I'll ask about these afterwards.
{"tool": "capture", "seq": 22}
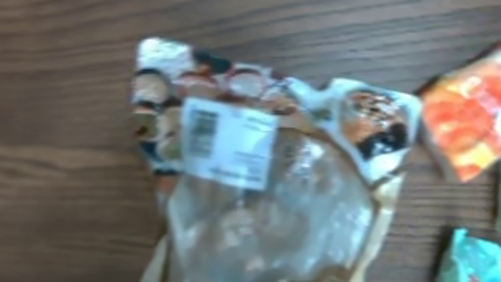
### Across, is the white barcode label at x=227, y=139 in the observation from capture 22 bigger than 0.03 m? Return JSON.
{"value": true}

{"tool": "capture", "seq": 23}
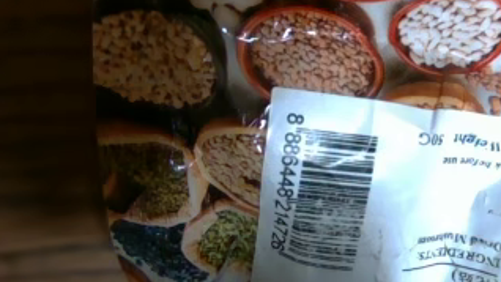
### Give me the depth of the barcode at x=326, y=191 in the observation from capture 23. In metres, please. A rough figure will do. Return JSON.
{"value_m": 0.08}

